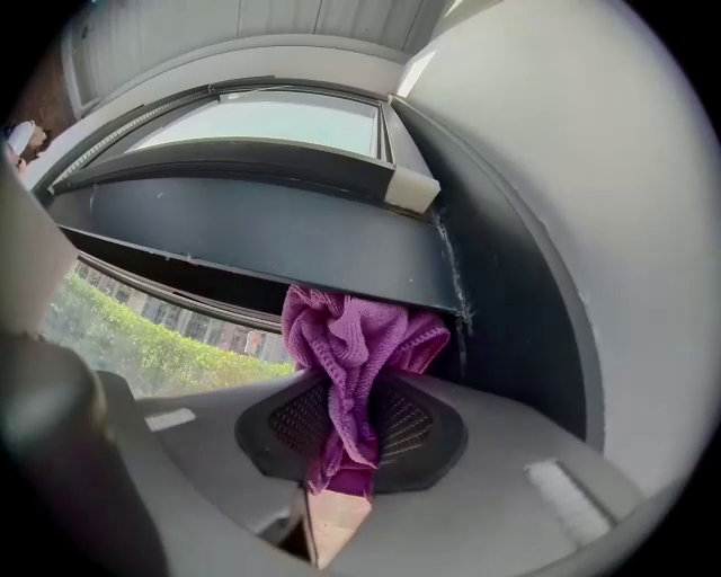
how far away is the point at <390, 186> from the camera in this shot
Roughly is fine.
about 107 mm

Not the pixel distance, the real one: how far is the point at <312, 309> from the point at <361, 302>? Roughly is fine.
about 30 mm

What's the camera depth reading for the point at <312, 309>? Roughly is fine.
about 99 mm

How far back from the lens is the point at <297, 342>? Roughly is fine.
about 98 mm

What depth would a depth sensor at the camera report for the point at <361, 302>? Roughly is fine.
about 93 mm

